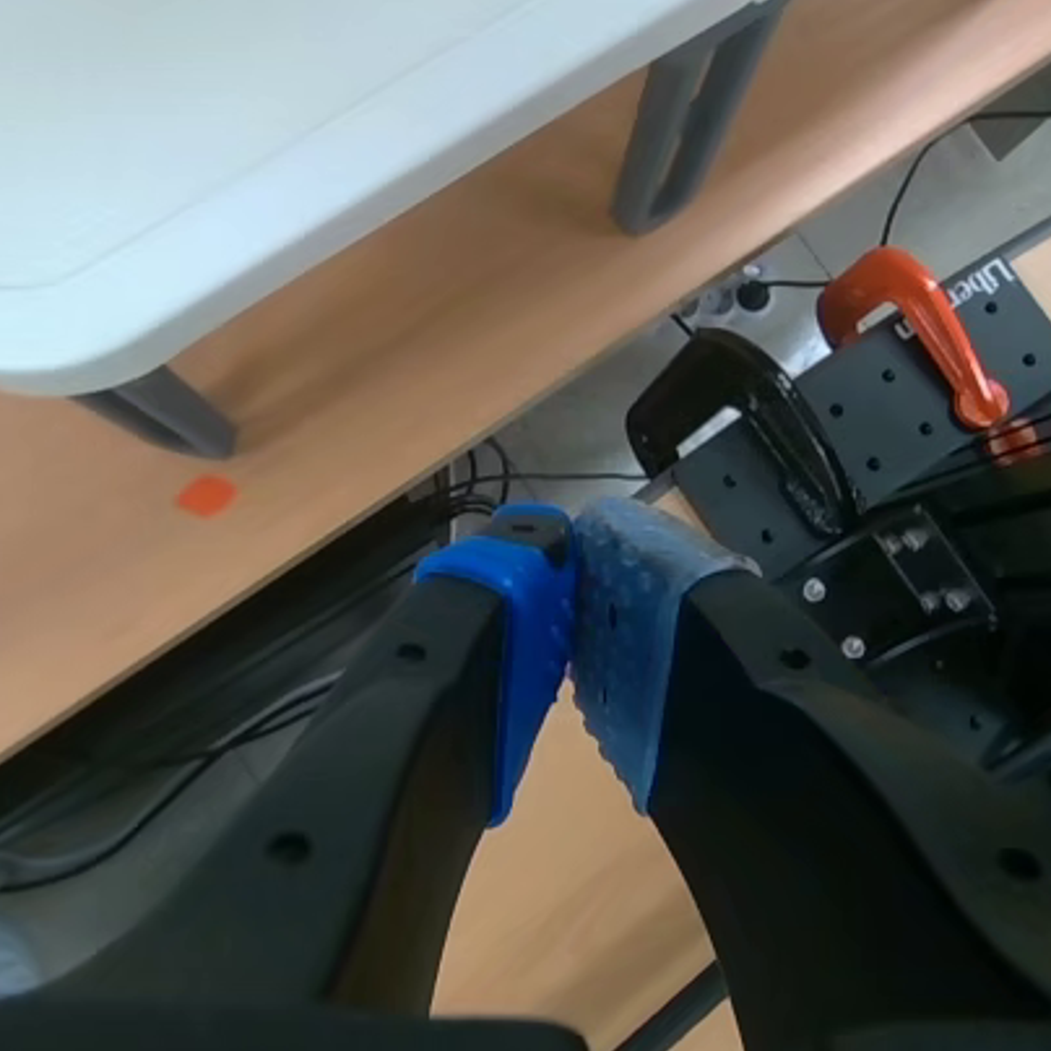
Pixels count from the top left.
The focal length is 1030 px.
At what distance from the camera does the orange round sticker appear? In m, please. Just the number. 0.489
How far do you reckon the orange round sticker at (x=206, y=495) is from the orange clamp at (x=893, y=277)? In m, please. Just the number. 0.338
